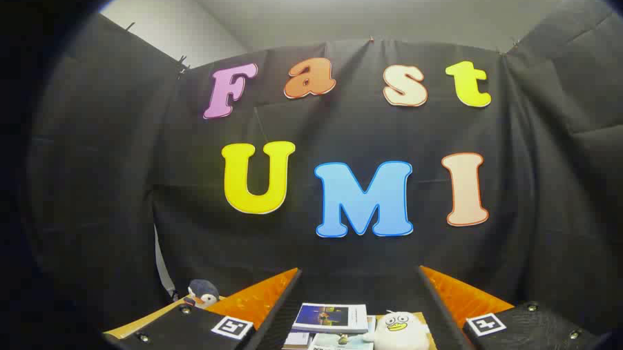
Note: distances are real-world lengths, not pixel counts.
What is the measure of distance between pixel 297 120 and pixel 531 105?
948 millimetres

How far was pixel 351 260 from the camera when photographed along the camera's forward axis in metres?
0.74

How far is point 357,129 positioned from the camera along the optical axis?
787 mm

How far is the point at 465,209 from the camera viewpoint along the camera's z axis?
65.3 cm

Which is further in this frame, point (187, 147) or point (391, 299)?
point (187, 147)

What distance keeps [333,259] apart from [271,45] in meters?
1.92

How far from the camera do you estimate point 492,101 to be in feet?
2.16

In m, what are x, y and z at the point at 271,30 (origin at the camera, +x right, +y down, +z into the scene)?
(-0.435, -1.411, 1.554)

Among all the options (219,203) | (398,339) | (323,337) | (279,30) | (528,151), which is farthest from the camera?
(279,30)

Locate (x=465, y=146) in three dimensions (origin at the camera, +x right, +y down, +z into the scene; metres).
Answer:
(0.548, -0.128, 0.676)

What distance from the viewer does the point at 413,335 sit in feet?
1.11

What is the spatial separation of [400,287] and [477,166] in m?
0.59

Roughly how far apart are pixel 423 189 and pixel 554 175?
20.04 inches

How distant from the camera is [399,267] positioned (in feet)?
2.27

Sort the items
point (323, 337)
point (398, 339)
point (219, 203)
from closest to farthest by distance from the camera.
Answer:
point (398, 339), point (323, 337), point (219, 203)

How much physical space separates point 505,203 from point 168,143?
5.043 ft

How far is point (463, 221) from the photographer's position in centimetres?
65.0

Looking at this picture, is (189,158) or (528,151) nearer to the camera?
(528,151)

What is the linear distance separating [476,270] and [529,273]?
22.8 cm

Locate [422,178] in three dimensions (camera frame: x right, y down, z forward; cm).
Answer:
(37.7, 1.2, 71.0)

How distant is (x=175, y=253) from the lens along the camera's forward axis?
3.065 feet

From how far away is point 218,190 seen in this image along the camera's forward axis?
0.88 meters

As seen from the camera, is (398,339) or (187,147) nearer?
(398,339)
